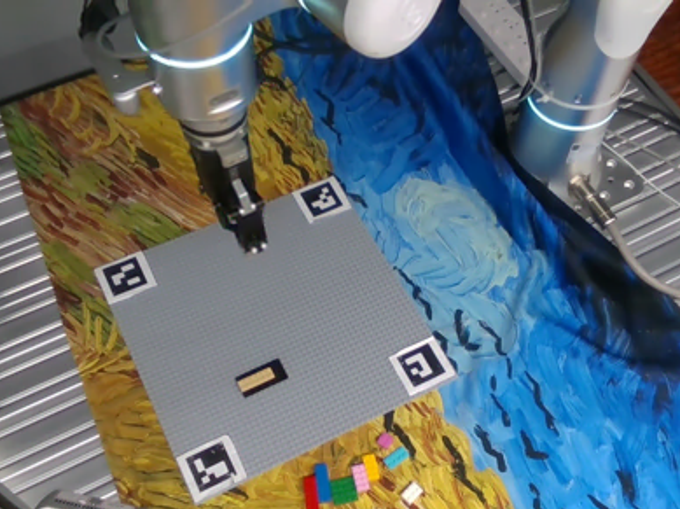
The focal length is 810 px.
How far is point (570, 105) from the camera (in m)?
1.049
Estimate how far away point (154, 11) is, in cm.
63.6
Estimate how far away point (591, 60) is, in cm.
97.7
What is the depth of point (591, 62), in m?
0.979
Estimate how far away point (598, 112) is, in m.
1.061
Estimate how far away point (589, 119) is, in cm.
107.0
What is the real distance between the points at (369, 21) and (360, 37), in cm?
1.7
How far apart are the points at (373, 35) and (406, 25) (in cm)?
3.3
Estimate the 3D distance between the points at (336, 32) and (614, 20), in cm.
40.3
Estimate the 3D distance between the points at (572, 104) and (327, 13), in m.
0.502
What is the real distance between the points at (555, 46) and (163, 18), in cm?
54.7
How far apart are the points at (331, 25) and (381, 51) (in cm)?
4.6
